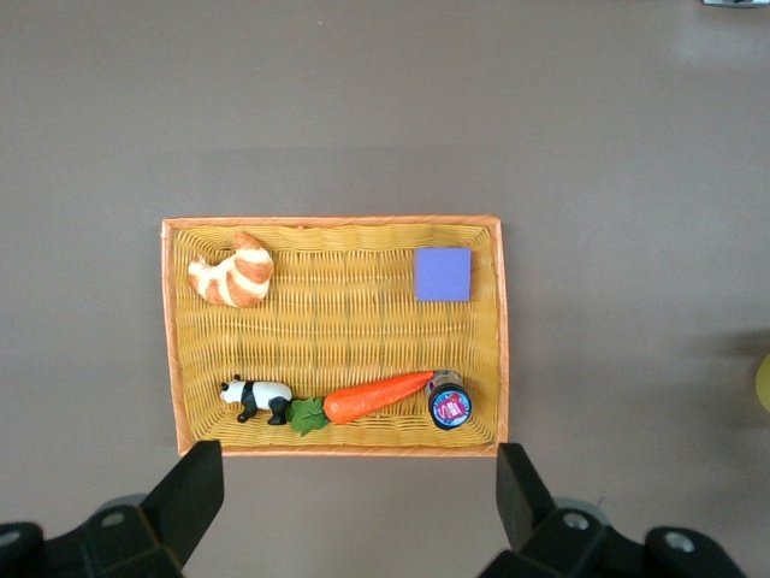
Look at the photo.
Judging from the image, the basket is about 399 millimetres long.
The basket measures 278 millimetres across.
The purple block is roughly 63 millimetres across.
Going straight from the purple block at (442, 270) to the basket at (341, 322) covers 153 millimetres.
